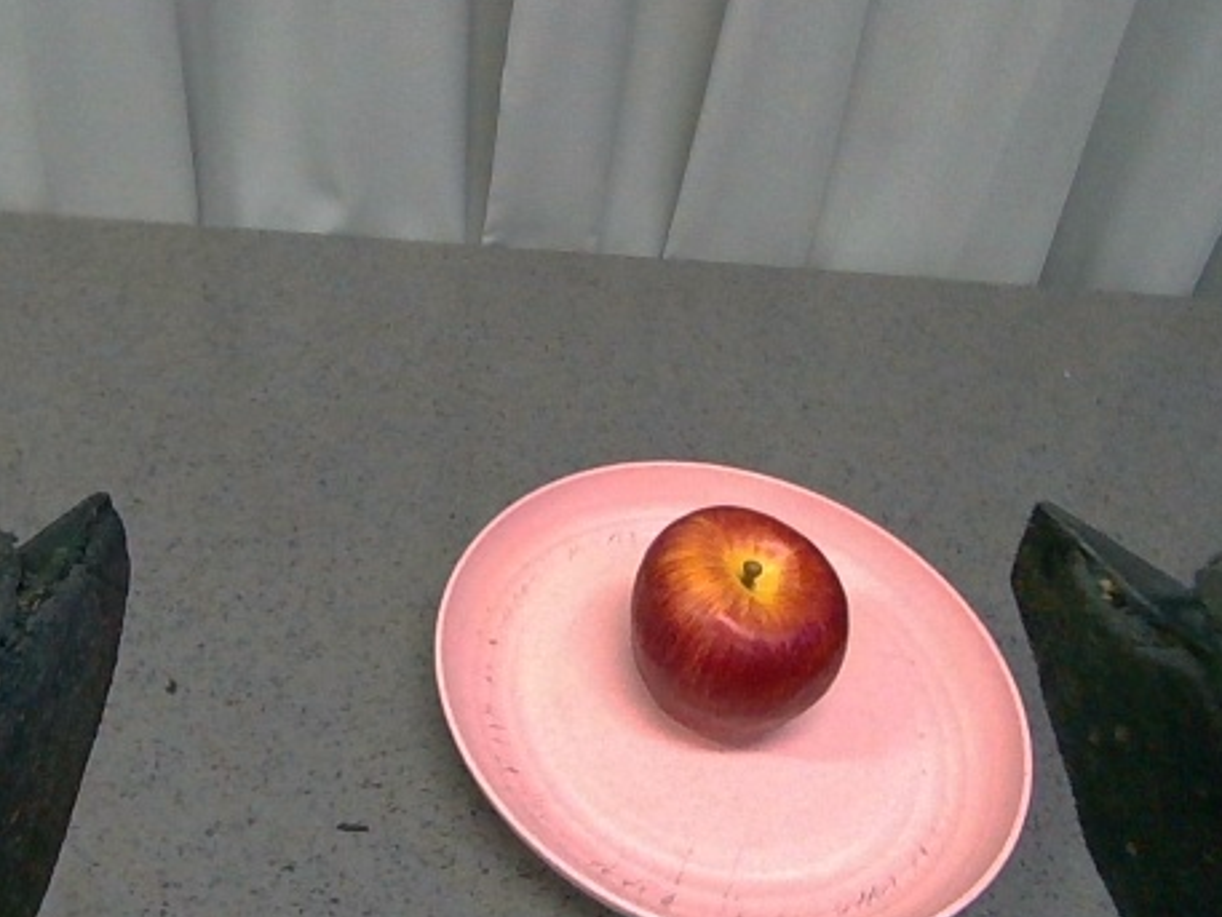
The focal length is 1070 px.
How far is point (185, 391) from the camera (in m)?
0.585
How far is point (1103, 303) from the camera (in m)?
0.731
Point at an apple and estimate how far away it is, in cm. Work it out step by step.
Location: (742, 624)
Opposite edges: (739, 506), (739, 744)
Apparent size = 744 - 506 = 238 px
True size: about 8.7 cm
Distance = focal length * true size / apparent size = 1070 * 8.7 / 238 = 39.1 cm
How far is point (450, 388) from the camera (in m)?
0.601
